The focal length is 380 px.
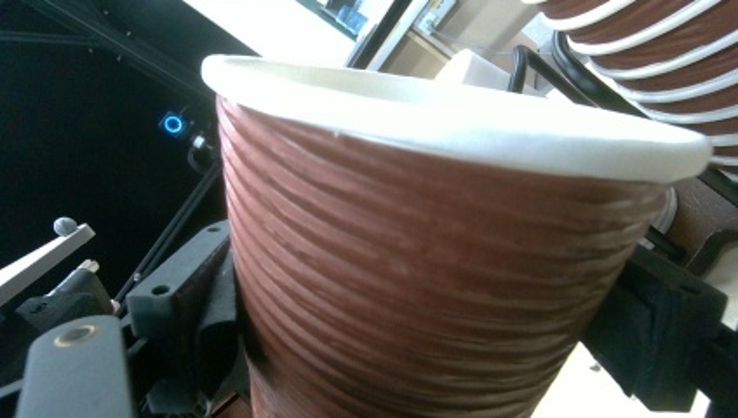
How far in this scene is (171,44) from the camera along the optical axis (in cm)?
137.2

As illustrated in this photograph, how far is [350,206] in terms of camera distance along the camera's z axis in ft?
0.15

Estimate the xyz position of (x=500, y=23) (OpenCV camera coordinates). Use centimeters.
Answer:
(51.0, -71.8, 145.8)

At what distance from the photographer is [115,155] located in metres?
1.28

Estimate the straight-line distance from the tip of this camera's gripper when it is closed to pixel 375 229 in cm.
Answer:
6.7

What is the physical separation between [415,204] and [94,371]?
45mm

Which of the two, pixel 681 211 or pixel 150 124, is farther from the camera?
pixel 150 124

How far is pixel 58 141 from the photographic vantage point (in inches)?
46.98

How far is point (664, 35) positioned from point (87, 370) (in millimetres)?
158

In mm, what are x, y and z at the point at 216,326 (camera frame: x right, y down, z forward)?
(-25, 19, 62)

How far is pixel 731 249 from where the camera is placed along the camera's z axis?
18.0 cm

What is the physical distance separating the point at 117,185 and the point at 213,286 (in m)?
1.46

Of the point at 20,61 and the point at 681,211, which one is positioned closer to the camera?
the point at 681,211

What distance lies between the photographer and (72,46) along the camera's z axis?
1.25 m

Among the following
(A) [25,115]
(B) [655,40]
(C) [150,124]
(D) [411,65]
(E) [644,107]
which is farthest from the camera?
(D) [411,65]

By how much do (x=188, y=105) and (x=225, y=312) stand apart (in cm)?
155.3

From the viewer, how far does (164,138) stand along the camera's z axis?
4.490ft

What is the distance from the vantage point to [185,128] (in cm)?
139.5

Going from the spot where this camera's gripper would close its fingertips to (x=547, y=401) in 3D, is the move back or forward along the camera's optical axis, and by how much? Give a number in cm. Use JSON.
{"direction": "forward", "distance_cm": 11.3}

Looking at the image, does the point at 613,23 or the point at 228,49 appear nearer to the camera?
the point at 613,23

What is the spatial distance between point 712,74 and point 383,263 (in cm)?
13.3

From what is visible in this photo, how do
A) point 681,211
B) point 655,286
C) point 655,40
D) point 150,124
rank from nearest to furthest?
point 655,286, point 655,40, point 681,211, point 150,124

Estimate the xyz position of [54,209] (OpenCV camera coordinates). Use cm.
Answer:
(-98.1, 0.3, 117.3)

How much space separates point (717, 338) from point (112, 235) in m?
1.49

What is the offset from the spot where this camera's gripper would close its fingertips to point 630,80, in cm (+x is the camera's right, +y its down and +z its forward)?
(8.5, -5.2, 2.1)

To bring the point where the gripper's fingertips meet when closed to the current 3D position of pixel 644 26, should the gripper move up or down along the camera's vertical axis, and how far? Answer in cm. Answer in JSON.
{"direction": "up", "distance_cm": 6.1}

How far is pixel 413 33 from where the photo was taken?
1575 mm
